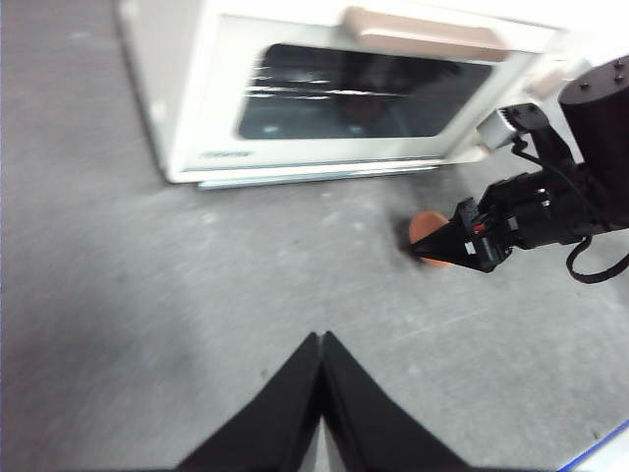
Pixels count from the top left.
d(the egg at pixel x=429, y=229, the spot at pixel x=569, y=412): 21.5 cm
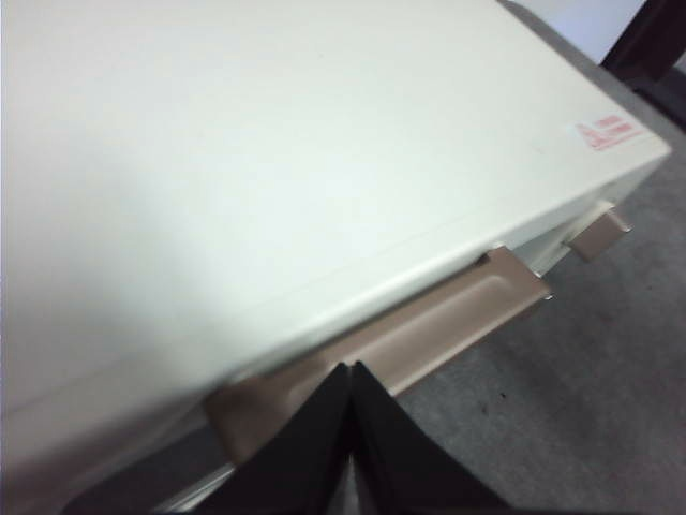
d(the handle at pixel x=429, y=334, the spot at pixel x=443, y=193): 5.9 cm
